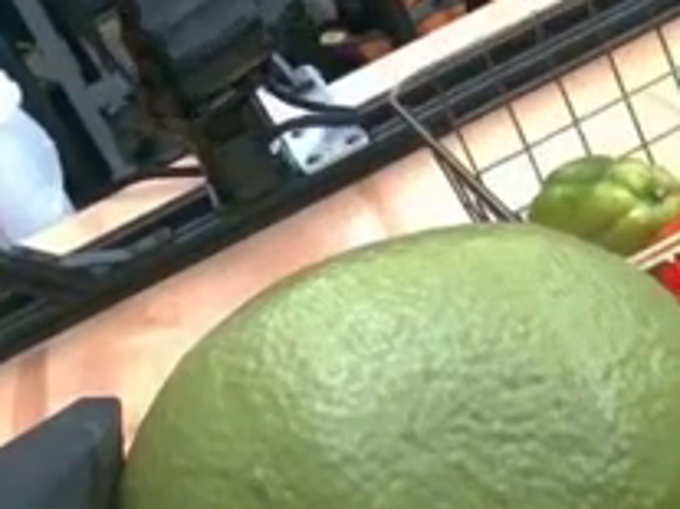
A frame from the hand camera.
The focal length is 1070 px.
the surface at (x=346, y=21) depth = 226.4 cm
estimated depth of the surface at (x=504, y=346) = 9.0 cm
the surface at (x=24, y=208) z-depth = 236.9 cm
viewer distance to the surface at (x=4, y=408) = 66.8 cm
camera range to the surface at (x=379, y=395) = 8.7 cm
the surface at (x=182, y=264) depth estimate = 72.1 cm
